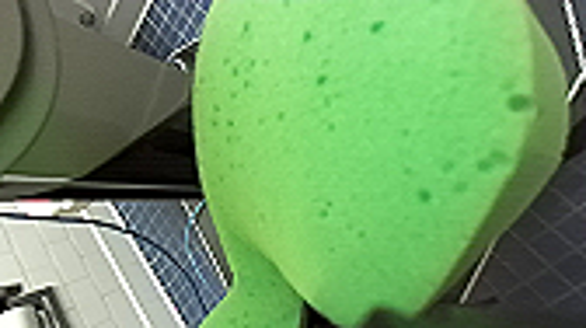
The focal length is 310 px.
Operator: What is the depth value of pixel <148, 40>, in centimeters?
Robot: Roughly 108.4 cm.
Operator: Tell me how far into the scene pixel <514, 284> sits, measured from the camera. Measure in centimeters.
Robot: Roughly 35.5 cm.
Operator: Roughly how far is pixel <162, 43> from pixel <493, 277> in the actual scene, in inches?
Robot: Roughly 43.9 in.
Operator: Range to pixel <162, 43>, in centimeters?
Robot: Roughly 105.3 cm.
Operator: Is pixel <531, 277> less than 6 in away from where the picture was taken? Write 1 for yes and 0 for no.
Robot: 0
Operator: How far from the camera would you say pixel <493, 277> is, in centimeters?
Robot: Roughly 35.9 cm.
